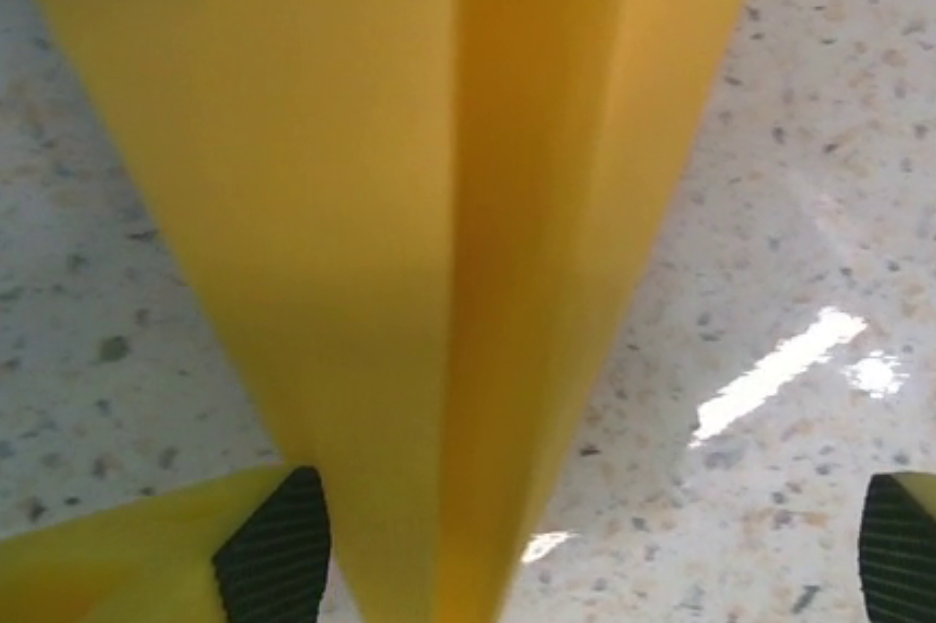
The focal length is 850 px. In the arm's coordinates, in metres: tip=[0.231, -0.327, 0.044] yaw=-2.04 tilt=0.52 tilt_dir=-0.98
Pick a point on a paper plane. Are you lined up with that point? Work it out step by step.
Paper plane: pixel (364, 112)
Going straight down, the gripper lands at: (554, 453)
Error right in the image ≈ -0.024 m
Error up in the image ≈ 0.044 m
Image right, in the arm's axes = (cos(yaw), sin(yaw)) = (cos(-2.04), sin(-2.04)) = (-0.452, -0.892)
Image up, in the arm's axes = (-sin(yaw), cos(yaw)) = (0.892, -0.452)
Move = error right × image right + error up × image up = -0.024 × (-0.452, -0.892) + 0.044 × (0.892, -0.452) = (0.050, 0.002) m
New position = tip + move = (0.231, -0.327) + (0.050, 0.002) = (0.281, -0.325) m
Distance to move = √(0.050² + 0.002²) = 0.050 m
Lined up (within 0.02 m)? 0.050 ≥ 0.02, so no
